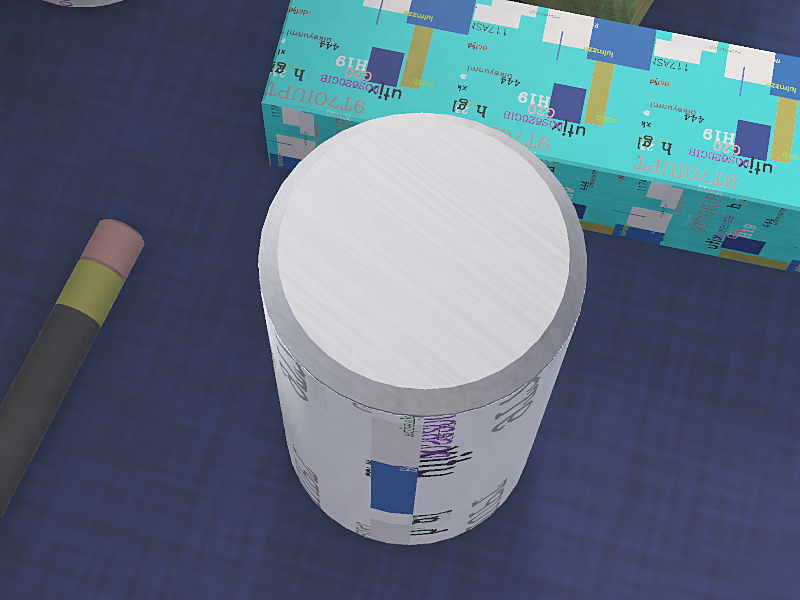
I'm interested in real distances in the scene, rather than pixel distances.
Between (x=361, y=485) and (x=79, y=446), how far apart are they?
98 mm

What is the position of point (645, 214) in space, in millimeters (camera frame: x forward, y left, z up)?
(422, -68, 24)

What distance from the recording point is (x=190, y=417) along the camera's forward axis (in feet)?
1.367

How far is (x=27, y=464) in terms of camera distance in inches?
15.88

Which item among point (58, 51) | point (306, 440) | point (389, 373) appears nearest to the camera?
point (389, 373)

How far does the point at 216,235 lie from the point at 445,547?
110 millimetres

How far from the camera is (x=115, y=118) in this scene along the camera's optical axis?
45.0cm

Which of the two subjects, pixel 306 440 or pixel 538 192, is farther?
pixel 306 440

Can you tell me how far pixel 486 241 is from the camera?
30.4 centimetres

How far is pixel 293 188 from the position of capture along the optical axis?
12.14 inches

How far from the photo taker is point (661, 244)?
437mm

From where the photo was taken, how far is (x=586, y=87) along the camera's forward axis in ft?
1.354

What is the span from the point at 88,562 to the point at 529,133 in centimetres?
16.2

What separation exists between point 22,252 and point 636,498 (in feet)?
0.605

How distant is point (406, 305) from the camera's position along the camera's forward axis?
0.299 metres

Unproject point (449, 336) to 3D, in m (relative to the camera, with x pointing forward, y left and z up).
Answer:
(0.297, -0.010, -0.007)

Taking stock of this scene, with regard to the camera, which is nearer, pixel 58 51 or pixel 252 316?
pixel 252 316

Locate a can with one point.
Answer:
(418, 319)
